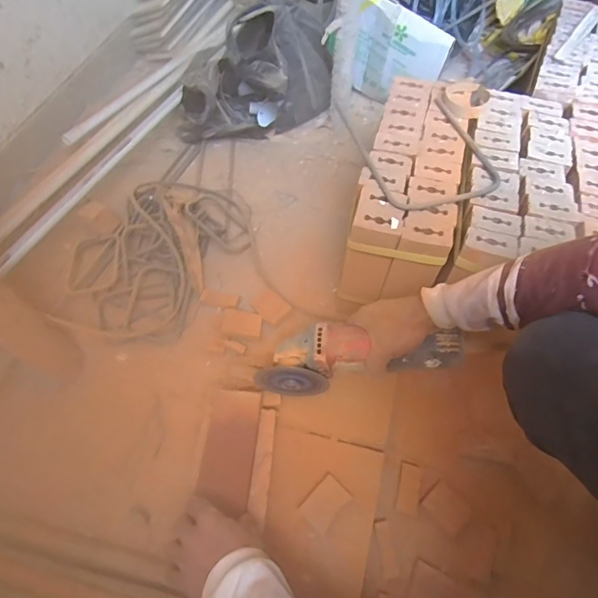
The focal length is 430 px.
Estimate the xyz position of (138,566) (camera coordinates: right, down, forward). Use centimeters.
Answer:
(-19.2, 32.2, 53.0)

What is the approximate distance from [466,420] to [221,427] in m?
0.35

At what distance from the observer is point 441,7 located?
0.94 metres

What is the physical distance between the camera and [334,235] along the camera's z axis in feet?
2.75

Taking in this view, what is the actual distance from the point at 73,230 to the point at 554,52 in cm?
92.3

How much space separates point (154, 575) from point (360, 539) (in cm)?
25.3

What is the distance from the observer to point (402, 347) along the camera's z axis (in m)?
0.51

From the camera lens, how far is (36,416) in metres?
0.63

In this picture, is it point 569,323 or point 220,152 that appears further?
point 220,152

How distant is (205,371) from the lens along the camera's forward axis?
0.68 meters

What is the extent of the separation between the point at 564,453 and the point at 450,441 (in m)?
0.25

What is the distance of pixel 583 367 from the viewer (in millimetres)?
366

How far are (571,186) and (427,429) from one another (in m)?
0.40

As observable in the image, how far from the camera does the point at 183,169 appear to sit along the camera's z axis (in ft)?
2.99

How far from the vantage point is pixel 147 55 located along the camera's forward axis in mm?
1073

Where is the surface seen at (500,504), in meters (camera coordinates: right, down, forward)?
(0.273, 0.279, 0.580)

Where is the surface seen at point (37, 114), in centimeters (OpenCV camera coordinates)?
(-51.1, -36.2, 85.5)

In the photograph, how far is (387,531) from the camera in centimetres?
56.1

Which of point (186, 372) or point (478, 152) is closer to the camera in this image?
point (478, 152)

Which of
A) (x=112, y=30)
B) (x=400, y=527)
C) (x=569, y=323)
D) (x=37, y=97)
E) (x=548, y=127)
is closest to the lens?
(x=569, y=323)

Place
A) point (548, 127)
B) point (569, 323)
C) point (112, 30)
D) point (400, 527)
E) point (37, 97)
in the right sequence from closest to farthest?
point (569, 323) → point (400, 527) → point (548, 127) → point (37, 97) → point (112, 30)

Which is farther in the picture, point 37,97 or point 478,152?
point 37,97

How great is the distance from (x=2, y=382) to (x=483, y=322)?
2.199 feet
